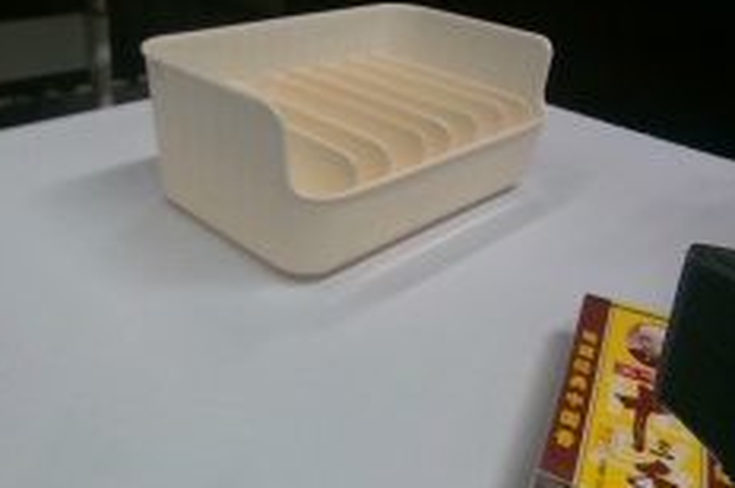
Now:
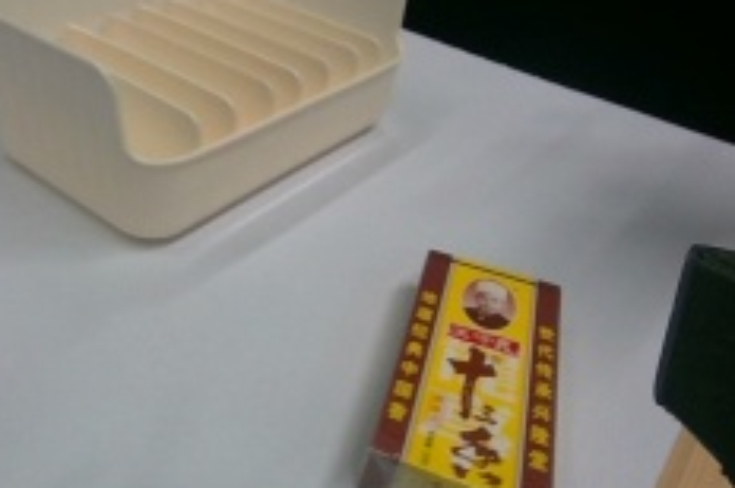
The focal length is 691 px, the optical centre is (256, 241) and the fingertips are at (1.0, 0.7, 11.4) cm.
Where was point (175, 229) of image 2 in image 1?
[327, 267]
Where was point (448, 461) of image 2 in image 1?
out of view
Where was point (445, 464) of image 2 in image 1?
out of view
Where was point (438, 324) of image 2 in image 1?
[602, 362]
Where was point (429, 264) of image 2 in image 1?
[586, 307]
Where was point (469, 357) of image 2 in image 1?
[638, 394]
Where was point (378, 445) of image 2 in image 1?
[547, 468]
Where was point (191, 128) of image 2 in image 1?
[349, 167]
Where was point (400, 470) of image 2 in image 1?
out of view
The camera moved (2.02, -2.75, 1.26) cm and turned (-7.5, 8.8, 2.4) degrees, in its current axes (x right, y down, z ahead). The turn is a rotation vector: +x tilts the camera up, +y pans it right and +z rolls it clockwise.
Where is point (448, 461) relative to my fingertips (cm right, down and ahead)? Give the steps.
Same point in image 1: out of view, so can't triangulate
Depth by eye: about 22.1 cm
Right of the camera = (x - centre x) * depth / focal length = (448 - 256) * 22.1 / 691 = 6.1 cm
Down from the camera = (y - centre y) * depth / focal length = (461 - 241) * 22.1 / 691 = 7.0 cm
Offset = (right, down, depth) - fingertips = (6.1, 7.0, 22.1) - (1.0, 0.7, 11.4) = (5.1, 6.3, 10.7) cm
Would closing now pinch that exact spot? no
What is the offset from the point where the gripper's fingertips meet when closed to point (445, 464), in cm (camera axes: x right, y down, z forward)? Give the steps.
Same point in image 1: out of view, so can't triangulate
Depth by eye: about 22.0 cm
Right of the camera = (x - centre x) * depth / focal length = (445 - 256) * 22.0 / 691 = 6.0 cm
Down from the camera = (y - centre y) * depth / focal length = (464 - 241) * 22.0 / 691 = 7.1 cm
Offset = (right, down, depth) - fingertips = (6.0, 7.1, 22.0) - (1.0, 0.7, 11.4) = (5.0, 6.4, 10.6) cm
Would closing now pinch that exact spot? no
